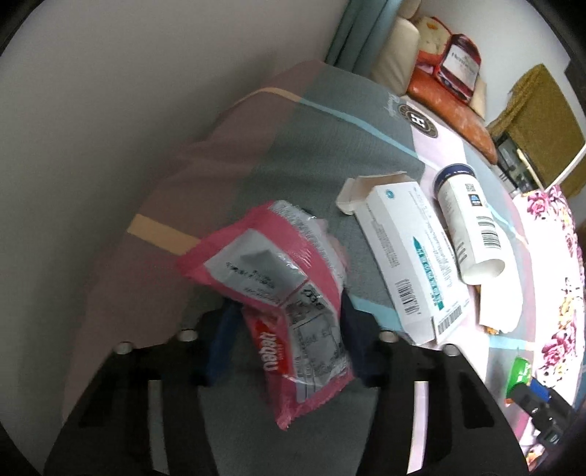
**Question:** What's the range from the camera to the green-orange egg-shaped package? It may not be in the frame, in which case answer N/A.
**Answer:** N/A

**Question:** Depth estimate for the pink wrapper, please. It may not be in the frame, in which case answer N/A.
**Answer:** 9.1 cm

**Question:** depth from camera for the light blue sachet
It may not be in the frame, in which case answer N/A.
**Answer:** N/A

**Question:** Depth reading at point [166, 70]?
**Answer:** 14.4 cm

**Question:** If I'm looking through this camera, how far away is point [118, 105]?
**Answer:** 11.7 cm

